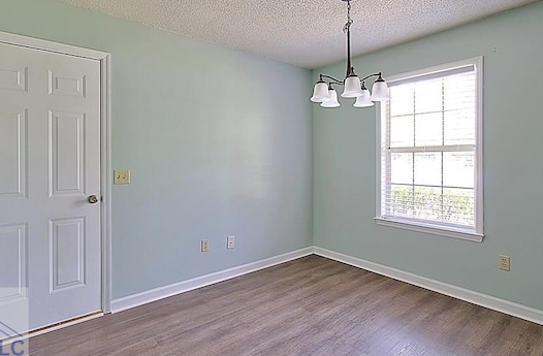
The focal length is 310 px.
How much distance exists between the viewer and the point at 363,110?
357 cm

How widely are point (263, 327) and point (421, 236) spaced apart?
5.98 feet

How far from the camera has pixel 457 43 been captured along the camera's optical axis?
9.27 feet

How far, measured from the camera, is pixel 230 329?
94.2 inches

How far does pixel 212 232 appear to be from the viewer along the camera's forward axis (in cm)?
324

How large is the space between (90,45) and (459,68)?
3.18 metres

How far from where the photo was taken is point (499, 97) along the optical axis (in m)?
2.62

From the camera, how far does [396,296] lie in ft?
9.75

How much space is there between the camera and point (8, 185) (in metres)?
2.13

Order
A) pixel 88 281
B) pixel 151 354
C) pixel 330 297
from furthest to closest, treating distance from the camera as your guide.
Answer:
1. pixel 330 297
2. pixel 88 281
3. pixel 151 354

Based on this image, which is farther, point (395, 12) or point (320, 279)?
point (320, 279)

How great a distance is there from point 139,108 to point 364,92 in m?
1.87

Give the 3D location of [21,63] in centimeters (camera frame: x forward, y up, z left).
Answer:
(212, 81, 176)

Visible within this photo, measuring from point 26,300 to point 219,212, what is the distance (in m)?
1.68

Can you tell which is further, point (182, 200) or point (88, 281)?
point (182, 200)

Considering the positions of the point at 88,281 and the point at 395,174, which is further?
the point at 395,174

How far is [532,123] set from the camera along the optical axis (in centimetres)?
248

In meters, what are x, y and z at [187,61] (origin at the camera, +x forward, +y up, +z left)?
(2.96, 1.13, 0.82)

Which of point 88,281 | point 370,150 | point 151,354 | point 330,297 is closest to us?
point 151,354

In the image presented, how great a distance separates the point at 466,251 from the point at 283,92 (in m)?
2.55

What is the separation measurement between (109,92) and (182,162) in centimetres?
86

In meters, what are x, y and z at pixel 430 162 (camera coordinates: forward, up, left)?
(3.12, 0.16, -1.58)

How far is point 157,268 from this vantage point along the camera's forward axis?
2.86 m
